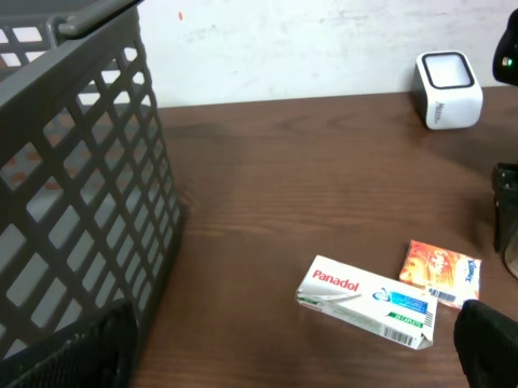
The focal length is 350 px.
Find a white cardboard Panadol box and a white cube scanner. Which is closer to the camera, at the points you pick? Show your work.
White cardboard Panadol box: at (375, 302), depth ≈ 33.2 cm
White cube scanner: at (447, 89), depth ≈ 53.7 cm
Compare the depths: 33.2 < 53.7
Closer: white cardboard Panadol box
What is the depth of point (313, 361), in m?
0.320
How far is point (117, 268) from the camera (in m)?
0.264
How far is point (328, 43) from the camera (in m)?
0.609
